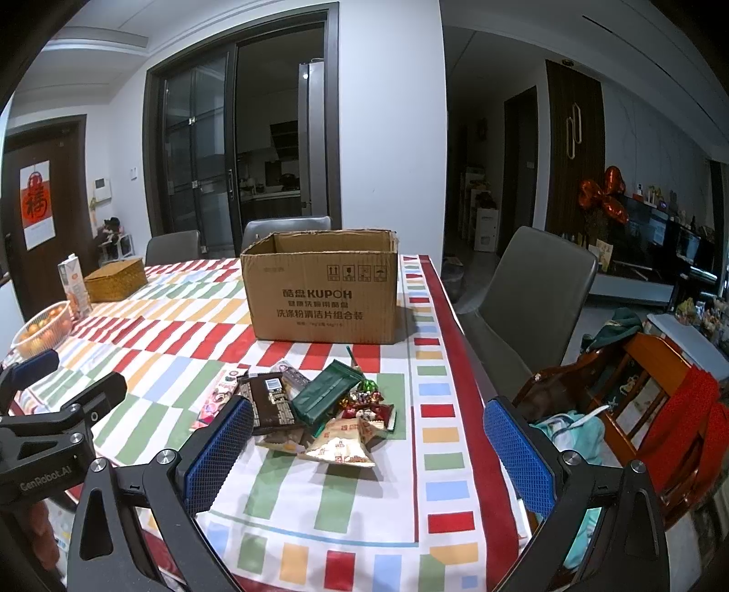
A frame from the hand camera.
**Question:** Hey, which is nearer the camera, the spot at <603, 391> or the snack packets at <315, 410>?
**Answer:** the snack packets at <315, 410>

**Question:** Which one is more in the foreground, the spot at <223, 436> or the spot at <138, 252>?
**Answer:** the spot at <223, 436>

**Question:** How far is the spot at <497, 309> from where the picture was taken? (in millimetres)
**Answer:** 884 mm

**Question:** Distance of the spot at <537, 139> from the lens? (in millimetres)
**Answer:** 2000 mm

